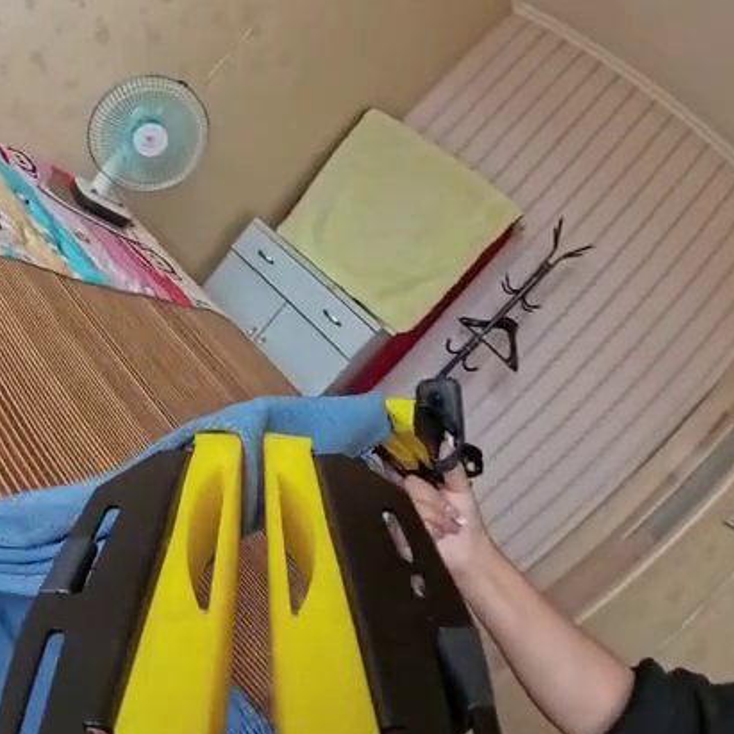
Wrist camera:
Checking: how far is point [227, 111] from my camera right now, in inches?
About 83.9 in.
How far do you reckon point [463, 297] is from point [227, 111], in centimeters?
About 164.1 cm.
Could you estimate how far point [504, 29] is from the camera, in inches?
About 118.4 in.
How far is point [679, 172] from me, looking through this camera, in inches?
About 107.1 in.
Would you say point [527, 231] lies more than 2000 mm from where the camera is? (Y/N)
Y.
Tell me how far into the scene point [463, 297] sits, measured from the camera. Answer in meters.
About 2.990 m.
